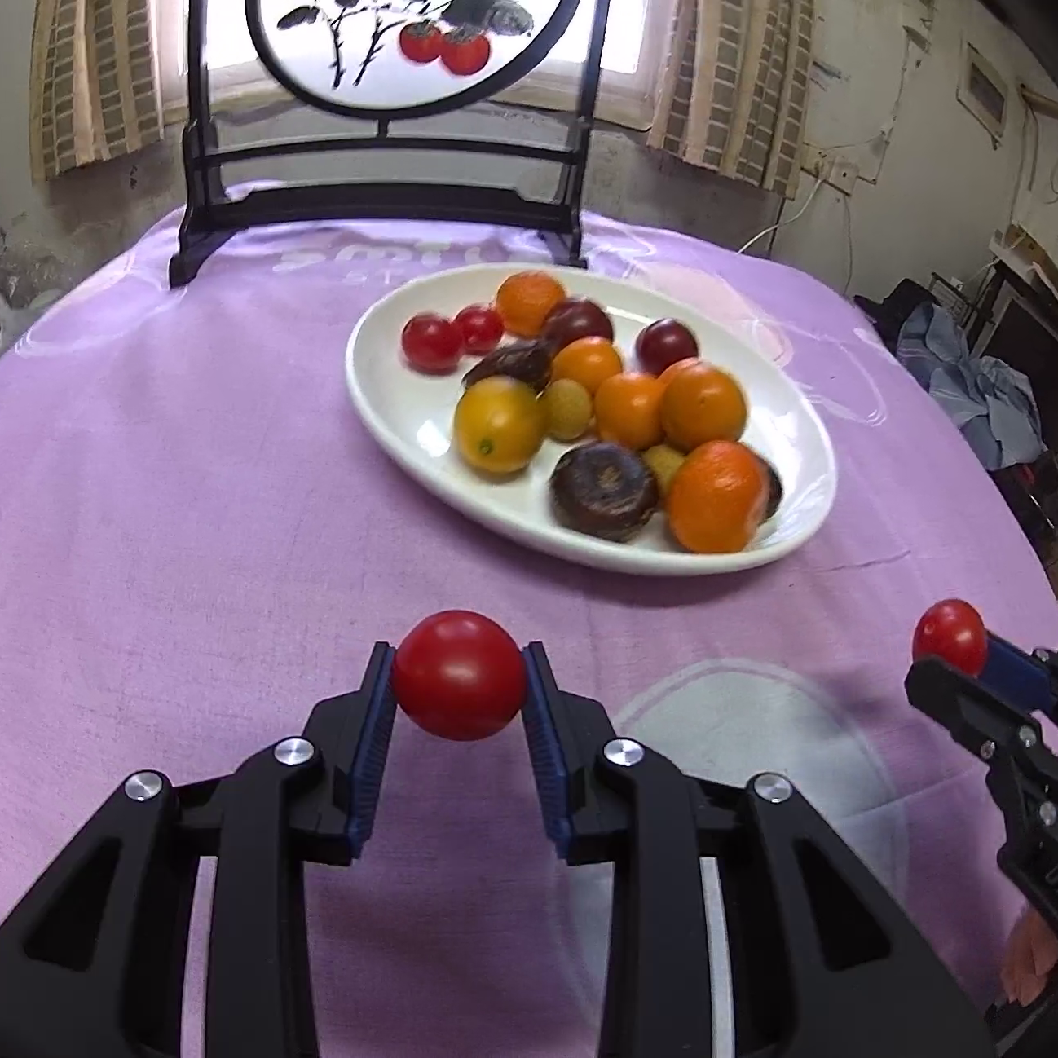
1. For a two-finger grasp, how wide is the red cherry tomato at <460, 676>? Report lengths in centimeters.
3.0cm
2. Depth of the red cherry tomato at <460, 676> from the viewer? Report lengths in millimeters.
103mm
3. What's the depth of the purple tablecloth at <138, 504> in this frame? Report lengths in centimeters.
18.7cm
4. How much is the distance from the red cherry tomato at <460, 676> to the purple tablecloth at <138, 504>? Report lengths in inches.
6.6in
